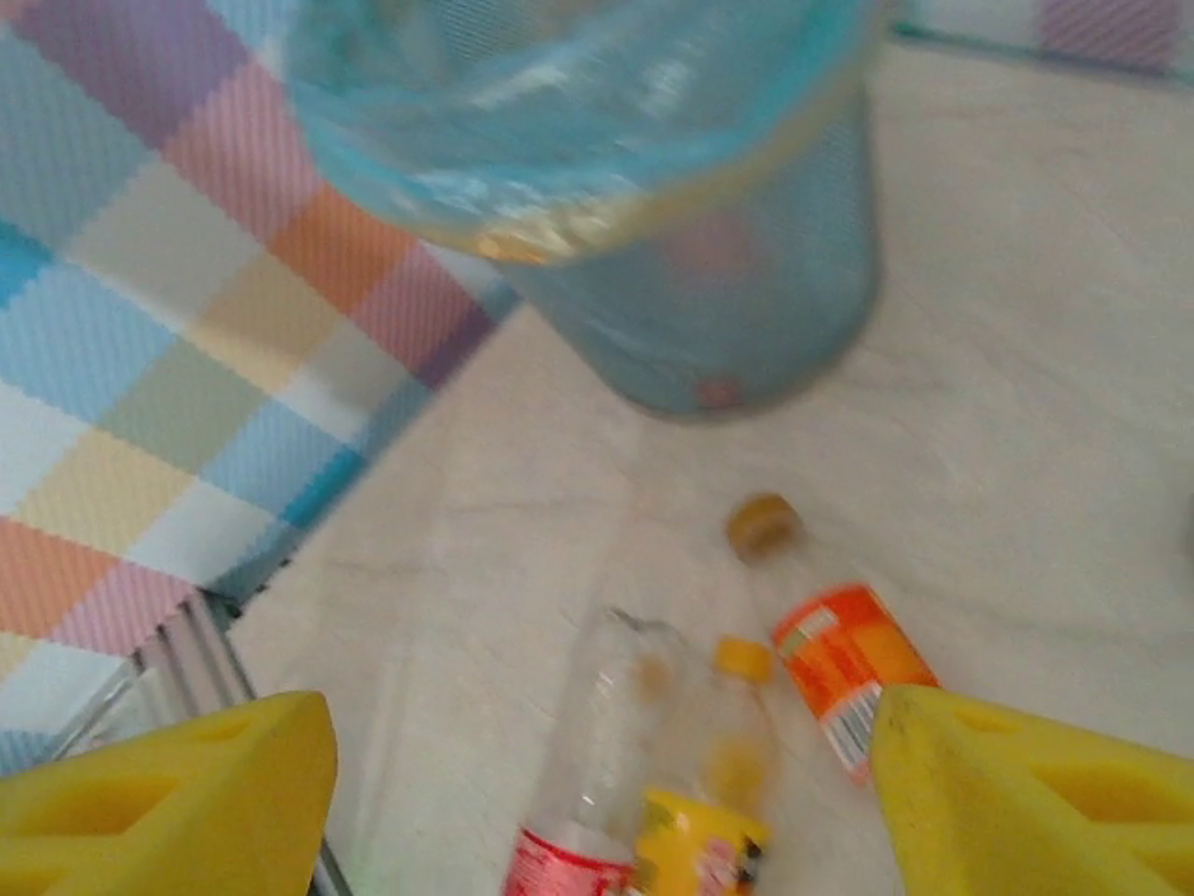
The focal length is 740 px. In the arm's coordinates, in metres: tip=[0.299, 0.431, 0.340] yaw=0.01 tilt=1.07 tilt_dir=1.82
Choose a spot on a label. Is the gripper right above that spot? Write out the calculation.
Label: at (698, 848)
Going straight down, the gripper lands at: (870, 862)
Offset right in the image ≈ -0.065 m
Offset up in the image ≈ 0.005 m
Image right, in the arm's axes = (cos(yaw), sin(yaw)) = (cos(0.01), sin(0.01)) = (1.000, 0.010)
Image up, in the arm's axes = (-sin(yaw), cos(yaw)) = (-0.010, 1.000)
Move = offset right × image right + offset up × image up = -0.065 × (1.000, 0.010) + 0.005 × (-0.010, 1.000) = (-0.065, 0.004) m
New position = tip + move = (0.299, 0.431) + (-0.065, 0.004) = (0.234, 0.435) m
Length of the move = √((-0.065)² + 0.004²) = 0.065 m
Lined up (within 0.02 m)? 0.065 ≥ 0.02, so no
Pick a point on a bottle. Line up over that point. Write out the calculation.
Bottle: at (844, 648)
Going straight down, the gripper lands at: (870, 862)
Offset right in the image ≈ 0.011 m (measured in the arm's xy plane; from this camera angle, the point appears left of the landing spot)
Offset up in the image ≈ 0.082 m
Image right, in the arm's axes = (cos(yaw), sin(yaw)) = (cos(0.01), sin(0.01)) = (1.000, 0.010)
Image up, in the arm's axes = (-sin(yaw), cos(yaw)) = (-0.010, 1.000)
Move = offset right × image right + offset up × image up = 0.011 × (1.000, 0.010) + 0.082 × (-0.010, 1.000) = (0.010, 0.082) m
New position = tip + move = (0.299, 0.431) + (0.010, 0.082) = (0.309, 0.513) m
Length of the move = √(0.010² + 0.082²) = 0.083 m
Lined up already (within 0.02 m)? 0.083 ≥ 0.02, so no
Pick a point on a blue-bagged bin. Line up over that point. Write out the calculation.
Blue-bagged bin: at (653, 159)
Going straight down, the gripper lands at: (870, 862)
Offset right in the image ≈ -0.009 m
Offset up in the image ≈ 0.215 m
Image right, in the arm's axes = (cos(yaw), sin(yaw)) = (cos(0.01), sin(0.01)) = (1.000, 0.010)
Image up, in the arm's axes = (-sin(yaw), cos(yaw)) = (-0.010, 1.000)
Move = offset right × image right + offset up × image up = -0.009 × (1.000, 0.010) + 0.215 × (-0.010, 1.000) = (-0.011, 0.215) m
New position = tip + move = (0.299, 0.431) + (-0.011, 0.215) = (0.288, 0.646) m
Length of the move = √((-0.011)² + 0.215²) = 0.215 m
Lined up already (within 0.02 m)? 0.215 ≥ 0.02, so no
